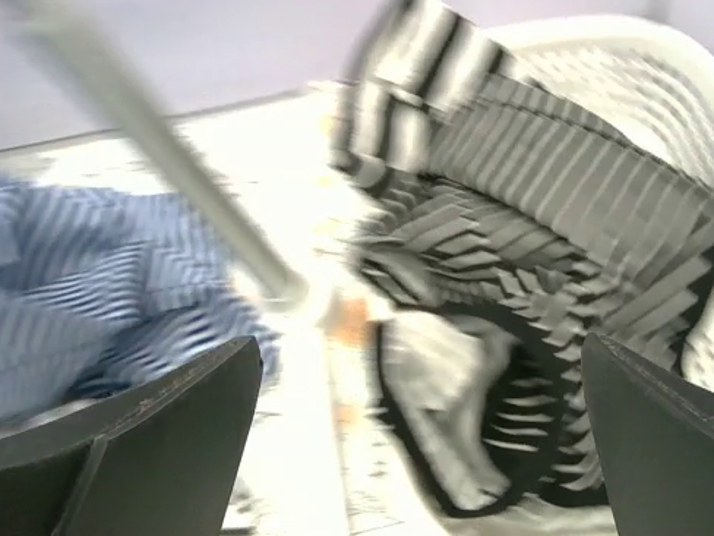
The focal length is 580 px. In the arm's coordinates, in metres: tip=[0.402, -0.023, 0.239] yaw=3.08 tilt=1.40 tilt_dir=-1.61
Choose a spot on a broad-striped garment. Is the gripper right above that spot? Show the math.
Broad-striped garment: at (530, 229)
Going straight down, the gripper lands at: (459, 467)
Error right in the image ≈ 0.040 m
Error up in the image ≈ 0.099 m
Image right, in the arm's axes = (cos(yaw), sin(yaw)) = (cos(3.08), sin(3.08)) = (-0.998, 0.062)
Image up, in the arm's axes = (-sin(yaw), cos(yaw)) = (-0.062, -0.998)
Move = error right × image right + error up × image up = 0.040 × (-0.998, 0.062) + 0.099 × (-0.062, -0.998) = (-0.046, -0.096) m
Target = tip + move = (0.402, -0.023) + (-0.046, -0.096) = (0.356, -0.119) m
Distance to move = √((-0.046)² + (-0.096)²) = 0.106 m
Lined up (within 0.02 m)? 0.106 ≥ 0.02, so no
